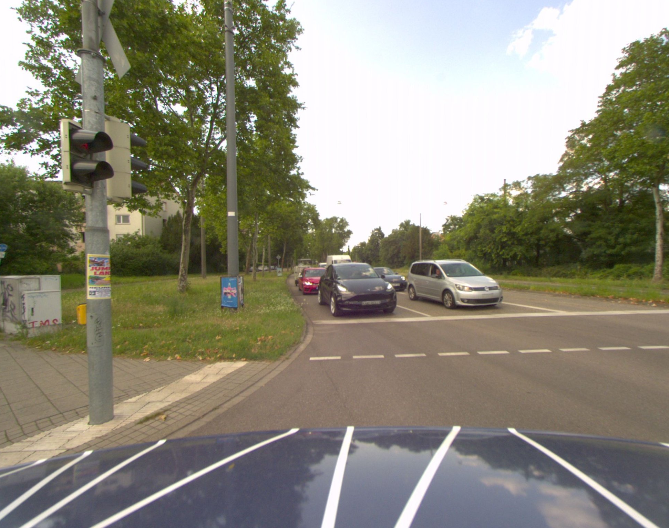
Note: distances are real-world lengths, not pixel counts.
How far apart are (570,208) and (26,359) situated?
33461mm

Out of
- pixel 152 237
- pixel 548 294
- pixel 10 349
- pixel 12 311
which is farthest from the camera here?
pixel 152 237

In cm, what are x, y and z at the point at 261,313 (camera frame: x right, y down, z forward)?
(-224, 156, 1000)

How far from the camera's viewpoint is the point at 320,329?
8367 millimetres

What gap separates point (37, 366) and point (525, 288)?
1673 cm

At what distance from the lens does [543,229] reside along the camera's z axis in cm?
2759

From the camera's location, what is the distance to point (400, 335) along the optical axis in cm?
721

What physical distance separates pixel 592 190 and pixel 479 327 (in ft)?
81.5

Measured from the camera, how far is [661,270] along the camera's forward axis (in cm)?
1753

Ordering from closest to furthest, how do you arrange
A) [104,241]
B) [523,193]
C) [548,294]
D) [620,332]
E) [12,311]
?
[620,332] → [12,311] → [548,294] → [523,193] → [104,241]

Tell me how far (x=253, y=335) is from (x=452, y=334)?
177 inches

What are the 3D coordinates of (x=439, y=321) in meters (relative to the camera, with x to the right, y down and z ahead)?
(3.05, 1.64, 8.78)

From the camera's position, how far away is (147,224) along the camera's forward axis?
4636 centimetres

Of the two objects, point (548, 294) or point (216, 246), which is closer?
point (548, 294)

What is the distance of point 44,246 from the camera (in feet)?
86.7

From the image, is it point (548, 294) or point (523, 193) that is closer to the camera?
point (548, 294)

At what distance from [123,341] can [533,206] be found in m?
27.9

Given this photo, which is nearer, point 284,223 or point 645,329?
point 645,329

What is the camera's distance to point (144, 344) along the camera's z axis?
20.7ft

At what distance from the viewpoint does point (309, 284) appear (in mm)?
16756

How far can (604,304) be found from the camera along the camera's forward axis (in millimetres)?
10518

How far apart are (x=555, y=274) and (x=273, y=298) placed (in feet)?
80.3

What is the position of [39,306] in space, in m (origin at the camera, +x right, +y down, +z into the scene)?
(-6.87, 1.02, 7.75)
